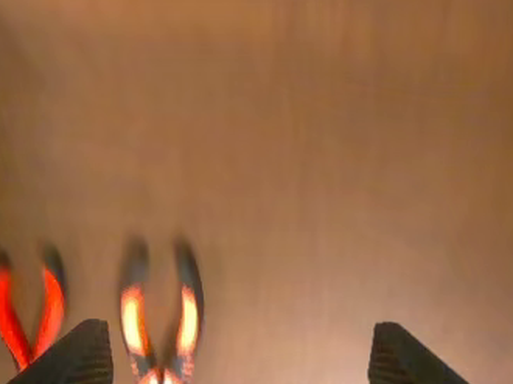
In the left-right direction, the pliers at (x=162, y=375) is displaced from the claw by 0.05 m to the left.
To be level with the pliers at (x=162, y=375), the gripper must still advance 0.18 m.
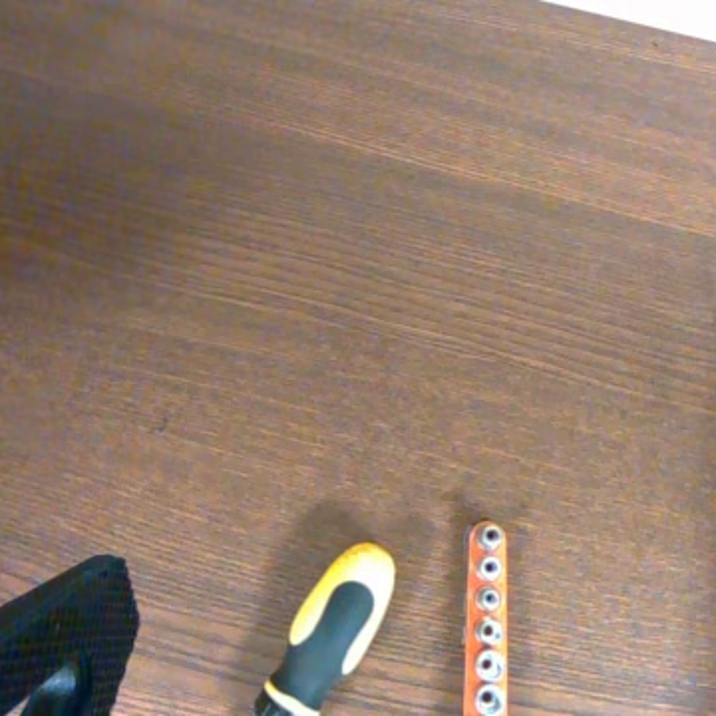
In the left-right direction, the yellow-and-black screwdriver is displaced from the claw by 0.04 m to the left.
To be level with the orange socket rail, the gripper must still advance 0.14 m.
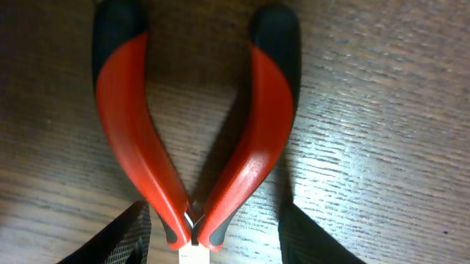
In the left-right direction, the pliers is displaced from the claw by 0.02 m to the left.
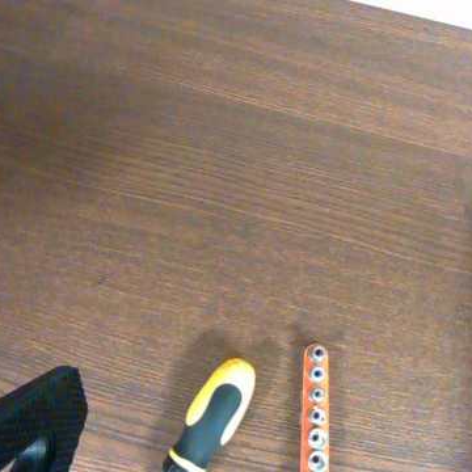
In the left-right direction, the screwdriver is displaced from the claw by 0.04 m to the left.
